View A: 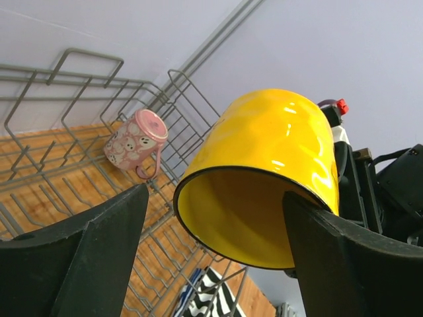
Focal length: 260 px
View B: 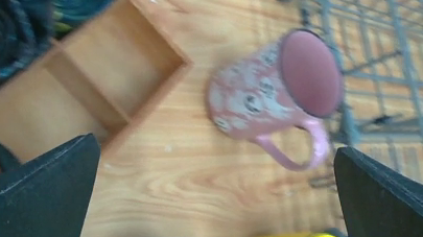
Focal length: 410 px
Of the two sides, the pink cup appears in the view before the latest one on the left.
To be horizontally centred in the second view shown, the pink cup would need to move left.
